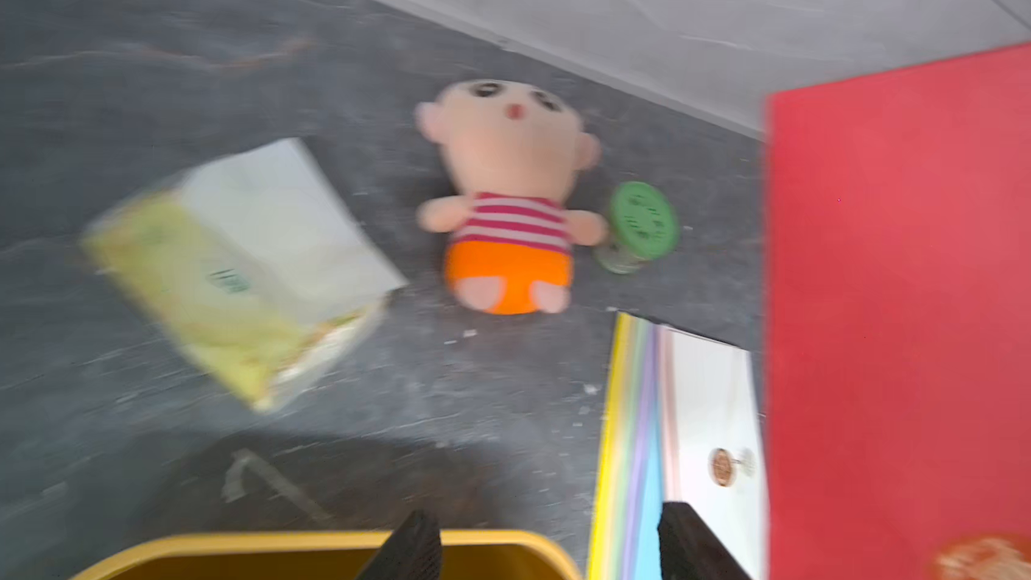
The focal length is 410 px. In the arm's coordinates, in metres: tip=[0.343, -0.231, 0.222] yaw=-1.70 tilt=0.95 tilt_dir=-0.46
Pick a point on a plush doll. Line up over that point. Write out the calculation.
Plush doll: at (512, 139)
Spot straight below the gripper: (418, 506)
Offset right in the picture: about 0.024 m
Offset up in the picture: about 0.224 m
Picture right, in the arm's axes = (cos(yaw), sin(yaw)) = (cos(-1.70), sin(-1.70)) = (-0.129, -0.992)
Picture up, in the arm's axes = (-sin(yaw), cos(yaw)) = (0.992, -0.129)
Move = offset right * picture right + offset up * picture up = 0.024 * (-0.129, -0.992) + 0.224 * (0.992, -0.129) = (0.219, -0.053) m
New position = tip + move = (0.343, -0.231) + (0.219, -0.053) = (0.562, -0.284) m
Distance to move = sqrt(0.219^2 + (-0.053)^2) = 0.225 m
Lined up before moving (within 0.02 m)? 0.225 >= 0.02, so no
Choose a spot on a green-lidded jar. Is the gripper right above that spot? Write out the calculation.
Green-lidded jar: at (642, 222)
Spot straight below the gripper: (418, 506)
Offset right in the picture: about 0.159 m
Offset up in the picture: about 0.214 m
Picture right, in the arm's axes = (cos(yaw), sin(yaw)) = (cos(-1.70), sin(-1.70)) = (-0.129, -0.992)
Picture up, in the arm's axes = (-sin(yaw), cos(yaw)) = (0.992, -0.129)
Move = offset right * picture right + offset up * picture up = 0.159 * (-0.129, -0.992) + 0.214 * (0.992, -0.129) = (0.192, -0.185) m
New position = tip + move = (0.343, -0.231) + (0.192, -0.185) = (0.535, -0.416) m
Distance to move = sqrt(0.192^2 + (-0.185)^2) = 0.267 m
Lined up (within 0.02 m)? 0.267 >= 0.02, so no
